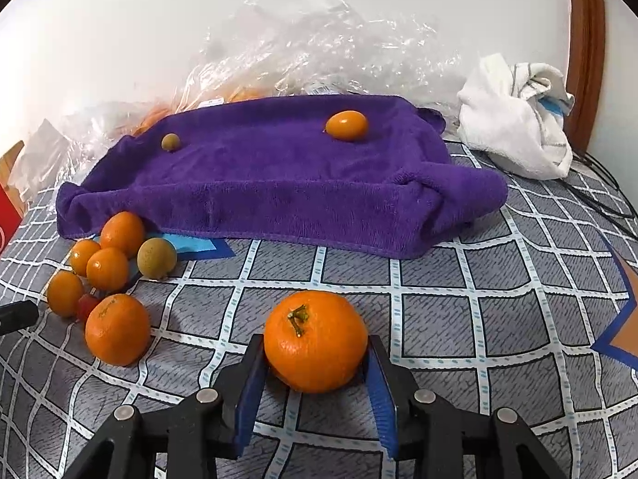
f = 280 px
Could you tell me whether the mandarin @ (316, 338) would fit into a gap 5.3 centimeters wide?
Yes.
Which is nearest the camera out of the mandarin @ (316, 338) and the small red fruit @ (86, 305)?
The mandarin.
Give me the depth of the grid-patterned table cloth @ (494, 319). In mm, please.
122 millimeters.
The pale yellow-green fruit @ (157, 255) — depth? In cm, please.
15.9 centimeters.
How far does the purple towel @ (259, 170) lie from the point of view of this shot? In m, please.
0.237 meters.
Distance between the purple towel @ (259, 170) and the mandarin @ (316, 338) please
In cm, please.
18.6 centimeters.
